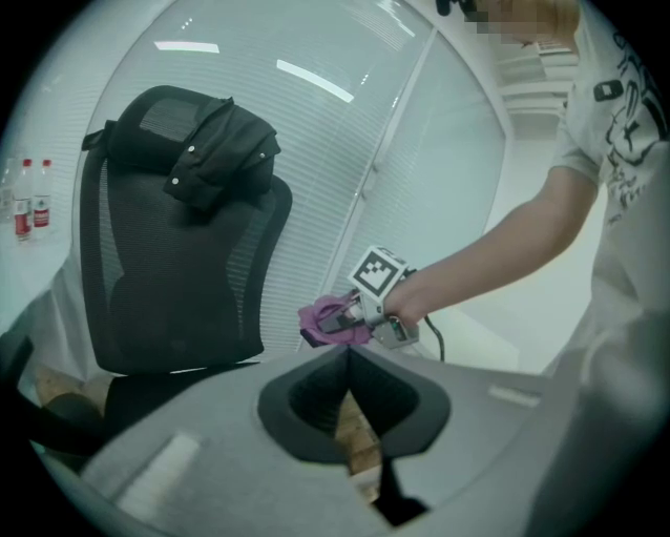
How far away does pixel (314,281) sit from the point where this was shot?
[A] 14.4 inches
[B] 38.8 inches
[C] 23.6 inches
C
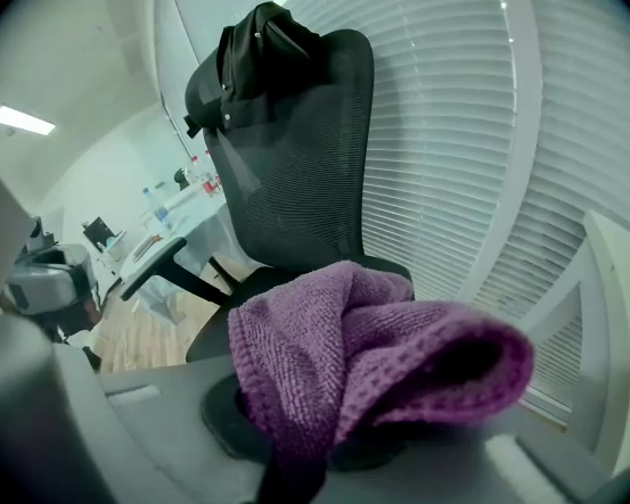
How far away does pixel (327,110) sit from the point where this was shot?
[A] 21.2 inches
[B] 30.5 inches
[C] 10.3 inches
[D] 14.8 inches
C
